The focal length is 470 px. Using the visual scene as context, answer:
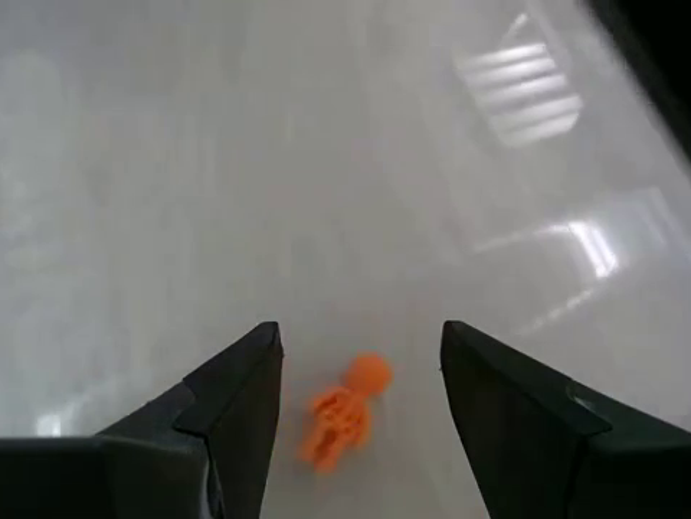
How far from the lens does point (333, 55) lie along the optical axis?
175 mm

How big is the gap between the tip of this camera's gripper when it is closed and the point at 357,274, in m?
0.041

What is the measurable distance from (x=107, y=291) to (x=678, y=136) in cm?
25.1

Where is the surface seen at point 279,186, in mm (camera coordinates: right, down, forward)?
(-21, -23, 150)

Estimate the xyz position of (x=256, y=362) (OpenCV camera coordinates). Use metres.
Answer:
(-0.016, 0.018, 0.082)

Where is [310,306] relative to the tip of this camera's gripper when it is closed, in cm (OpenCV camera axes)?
(-1.4, -0.6, 2.9)

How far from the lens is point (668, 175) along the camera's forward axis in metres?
0.212

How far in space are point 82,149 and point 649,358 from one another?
7.92 inches

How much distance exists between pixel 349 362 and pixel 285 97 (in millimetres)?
93

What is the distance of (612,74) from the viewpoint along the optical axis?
227mm

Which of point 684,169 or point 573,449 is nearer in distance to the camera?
point 573,449

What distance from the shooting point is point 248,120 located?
154 mm

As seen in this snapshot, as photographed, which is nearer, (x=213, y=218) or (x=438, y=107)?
(x=213, y=218)

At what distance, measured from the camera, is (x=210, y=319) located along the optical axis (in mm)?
128

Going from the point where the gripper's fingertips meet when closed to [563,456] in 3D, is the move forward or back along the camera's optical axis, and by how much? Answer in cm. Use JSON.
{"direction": "back", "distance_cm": 4.7}

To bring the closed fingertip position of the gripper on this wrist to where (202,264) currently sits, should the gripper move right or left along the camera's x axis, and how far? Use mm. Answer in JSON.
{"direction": "left", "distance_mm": 45}

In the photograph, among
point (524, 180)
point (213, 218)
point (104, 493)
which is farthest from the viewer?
point (524, 180)

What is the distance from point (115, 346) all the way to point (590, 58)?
0.779 ft

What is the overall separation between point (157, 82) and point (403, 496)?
0.145 meters

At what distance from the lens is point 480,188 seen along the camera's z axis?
176mm

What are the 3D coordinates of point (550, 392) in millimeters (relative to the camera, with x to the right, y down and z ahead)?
(31, 20, 71)

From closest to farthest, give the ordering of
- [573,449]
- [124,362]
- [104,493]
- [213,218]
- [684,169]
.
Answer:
1. [104,493]
2. [573,449]
3. [124,362]
4. [213,218]
5. [684,169]

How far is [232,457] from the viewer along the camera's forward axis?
0.068 m

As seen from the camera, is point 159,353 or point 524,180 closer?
point 159,353

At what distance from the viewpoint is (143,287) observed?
0.411 ft

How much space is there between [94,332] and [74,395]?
16mm

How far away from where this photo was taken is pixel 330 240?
0.488ft
